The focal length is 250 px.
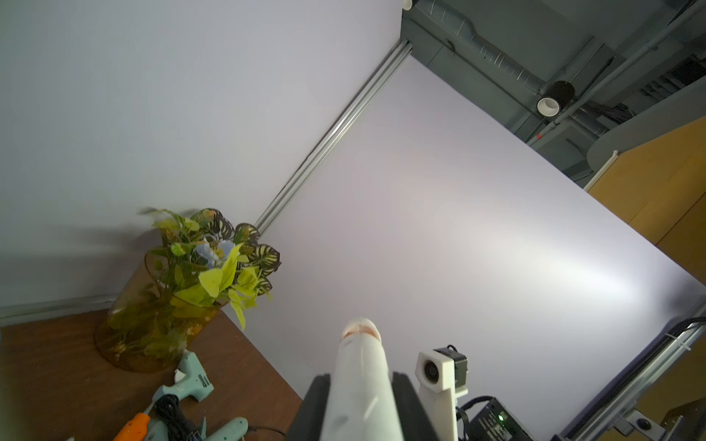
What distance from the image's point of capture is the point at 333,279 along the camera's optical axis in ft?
2.41

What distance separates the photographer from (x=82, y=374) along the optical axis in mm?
372

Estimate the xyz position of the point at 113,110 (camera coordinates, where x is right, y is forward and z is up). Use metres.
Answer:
(-0.306, 0.316, 0.154)

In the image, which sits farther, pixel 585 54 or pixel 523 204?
pixel 585 54

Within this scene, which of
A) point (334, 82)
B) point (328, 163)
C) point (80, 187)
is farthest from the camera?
point (328, 163)

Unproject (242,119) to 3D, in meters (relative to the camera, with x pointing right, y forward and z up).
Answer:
(-0.213, 0.476, 0.215)

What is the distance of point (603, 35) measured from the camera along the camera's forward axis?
4.061 feet

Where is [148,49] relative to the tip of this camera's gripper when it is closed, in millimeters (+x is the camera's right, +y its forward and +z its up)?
(-251, 208, 268)

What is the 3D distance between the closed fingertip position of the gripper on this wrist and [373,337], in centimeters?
2.3

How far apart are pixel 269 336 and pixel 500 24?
2271mm

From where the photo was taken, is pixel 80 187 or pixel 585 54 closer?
pixel 80 187

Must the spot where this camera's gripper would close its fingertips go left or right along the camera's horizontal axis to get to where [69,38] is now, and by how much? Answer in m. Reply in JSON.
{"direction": "left", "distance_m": 0.287}

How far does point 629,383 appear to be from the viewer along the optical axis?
2.028 feet

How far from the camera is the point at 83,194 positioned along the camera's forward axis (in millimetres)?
352

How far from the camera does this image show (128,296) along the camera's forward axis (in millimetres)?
431

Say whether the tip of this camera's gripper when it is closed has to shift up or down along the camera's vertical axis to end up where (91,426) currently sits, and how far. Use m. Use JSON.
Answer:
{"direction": "down", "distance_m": 0.189}

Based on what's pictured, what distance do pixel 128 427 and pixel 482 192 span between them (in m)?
0.83

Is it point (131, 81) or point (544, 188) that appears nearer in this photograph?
point (131, 81)

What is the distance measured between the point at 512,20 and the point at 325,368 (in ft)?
7.50

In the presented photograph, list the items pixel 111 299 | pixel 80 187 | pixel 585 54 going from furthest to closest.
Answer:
pixel 585 54
pixel 111 299
pixel 80 187

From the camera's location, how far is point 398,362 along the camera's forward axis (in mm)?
690

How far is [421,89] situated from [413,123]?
9.5 cm

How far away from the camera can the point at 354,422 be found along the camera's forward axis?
0.06 metres

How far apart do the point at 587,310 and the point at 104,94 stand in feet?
3.31

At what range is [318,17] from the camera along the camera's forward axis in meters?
0.46

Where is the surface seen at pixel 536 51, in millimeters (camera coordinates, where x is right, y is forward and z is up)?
(1220, 1648, 1172)

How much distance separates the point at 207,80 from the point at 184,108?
0.05 metres
